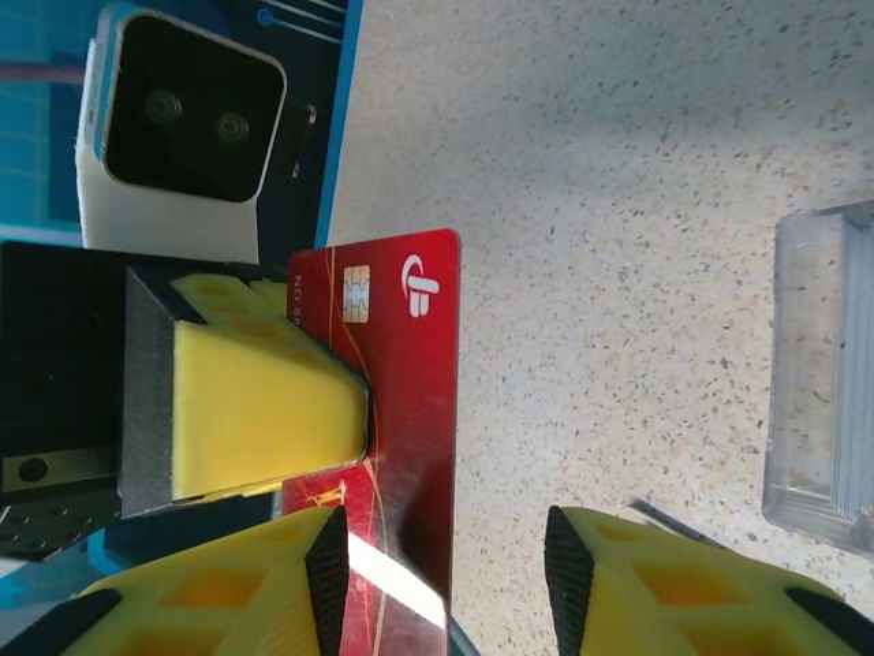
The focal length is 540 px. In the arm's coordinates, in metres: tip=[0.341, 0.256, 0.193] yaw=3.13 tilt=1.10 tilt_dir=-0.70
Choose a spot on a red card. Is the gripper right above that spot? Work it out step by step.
Red card: pixel (403, 371)
Going straight down, the gripper lands at: (446, 532)
Error right in the picture ≈ -0.001 m
Error up in the picture ≈ 0.028 m
Picture right, in the arm's axes = (cos(yaw), sin(yaw)) = (cos(3.13), sin(3.13)) = (-1.000, 0.012)
Picture up, in the arm's axes = (-sin(yaw), cos(yaw)) = (-0.012, -1.000)
Move = error right × picture right + error up × picture up = -0.001 × (-1.000, 0.012) + 0.028 × (-0.012, -1.000) = (0.001, -0.028) m
New position = tip + move = (0.341, 0.256) + (0.001, -0.028) = (0.342, 0.228) m
Length of the move = √(0.001² + (-0.028)²) = 0.028 m
Lined up (within 0.02 m)? 0.028 ≥ 0.02, so no
